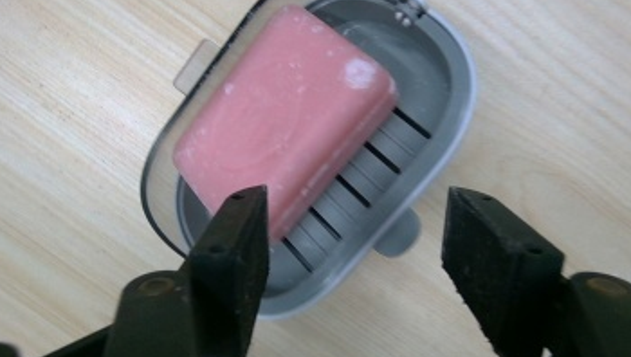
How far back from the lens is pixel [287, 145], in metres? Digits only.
0.134
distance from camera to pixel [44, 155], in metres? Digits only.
0.201
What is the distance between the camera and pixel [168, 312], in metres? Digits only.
0.061
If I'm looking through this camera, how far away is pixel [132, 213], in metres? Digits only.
0.200
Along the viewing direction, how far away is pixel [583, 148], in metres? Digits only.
0.180
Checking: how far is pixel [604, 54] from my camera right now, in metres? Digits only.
0.174
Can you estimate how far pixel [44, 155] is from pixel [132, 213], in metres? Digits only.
0.053
